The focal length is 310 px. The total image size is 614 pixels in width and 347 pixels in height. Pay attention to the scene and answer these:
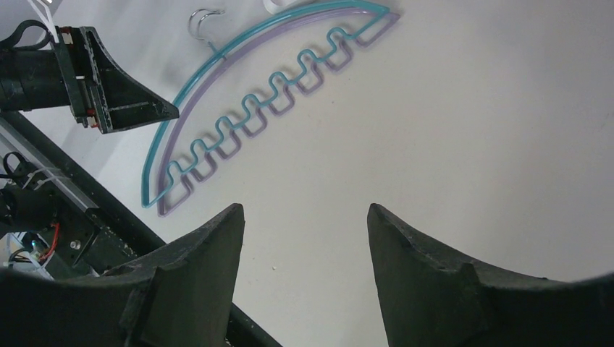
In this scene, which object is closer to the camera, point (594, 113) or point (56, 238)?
point (594, 113)

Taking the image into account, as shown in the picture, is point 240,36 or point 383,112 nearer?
point 383,112

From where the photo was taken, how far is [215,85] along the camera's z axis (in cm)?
44.8

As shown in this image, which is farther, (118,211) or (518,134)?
(118,211)

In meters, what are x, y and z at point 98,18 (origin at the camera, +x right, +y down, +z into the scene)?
(-0.356, -0.263, 0.521)

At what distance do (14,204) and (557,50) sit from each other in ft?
2.328

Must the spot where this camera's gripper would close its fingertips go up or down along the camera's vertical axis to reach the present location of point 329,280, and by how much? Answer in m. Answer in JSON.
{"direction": "down", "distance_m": 0.113}

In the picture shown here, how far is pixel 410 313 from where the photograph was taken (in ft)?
0.292

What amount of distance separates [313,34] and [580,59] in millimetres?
310

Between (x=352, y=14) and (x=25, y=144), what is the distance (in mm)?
577

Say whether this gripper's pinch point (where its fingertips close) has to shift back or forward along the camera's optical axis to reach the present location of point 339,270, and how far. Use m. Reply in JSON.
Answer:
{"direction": "forward", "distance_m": 0.227}

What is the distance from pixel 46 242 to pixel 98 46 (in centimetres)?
36.0

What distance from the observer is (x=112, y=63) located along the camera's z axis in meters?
0.308

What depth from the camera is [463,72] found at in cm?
36.7

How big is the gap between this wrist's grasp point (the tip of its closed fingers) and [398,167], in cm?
24.9

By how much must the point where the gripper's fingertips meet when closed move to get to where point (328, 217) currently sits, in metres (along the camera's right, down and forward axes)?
(0.025, 0.037, 0.237)

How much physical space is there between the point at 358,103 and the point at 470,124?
0.440 feet

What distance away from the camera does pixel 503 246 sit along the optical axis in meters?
0.336

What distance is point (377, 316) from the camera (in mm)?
359

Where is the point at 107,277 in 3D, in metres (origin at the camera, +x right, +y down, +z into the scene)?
(-0.043, 0.022, 0.065)

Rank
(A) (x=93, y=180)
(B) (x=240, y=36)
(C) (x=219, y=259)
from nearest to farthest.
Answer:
1. (C) (x=219, y=259)
2. (B) (x=240, y=36)
3. (A) (x=93, y=180)

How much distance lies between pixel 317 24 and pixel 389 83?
0.430ft

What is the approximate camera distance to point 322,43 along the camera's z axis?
0.416m

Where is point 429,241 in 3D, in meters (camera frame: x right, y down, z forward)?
(0.038, 0.022, 0.098)

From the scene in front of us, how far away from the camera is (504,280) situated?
0.061 meters

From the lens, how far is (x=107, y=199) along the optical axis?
479 mm

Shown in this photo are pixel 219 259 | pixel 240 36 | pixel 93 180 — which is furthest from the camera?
pixel 93 180
